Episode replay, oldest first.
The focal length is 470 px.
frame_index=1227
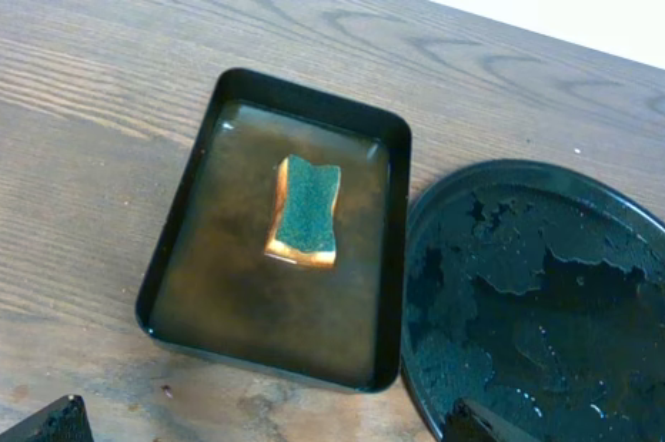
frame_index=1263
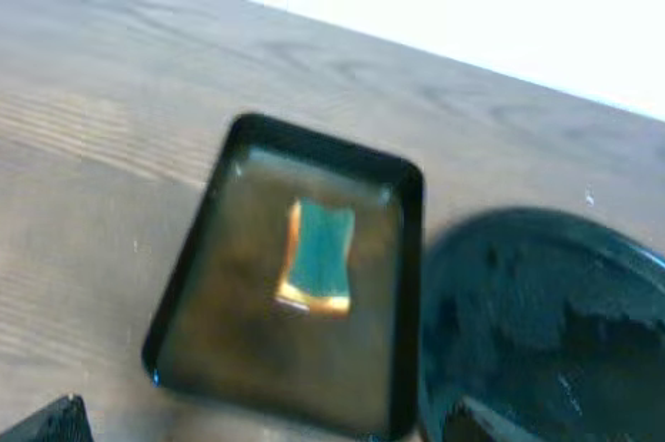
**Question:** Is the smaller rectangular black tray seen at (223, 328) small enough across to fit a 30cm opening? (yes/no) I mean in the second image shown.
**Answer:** yes

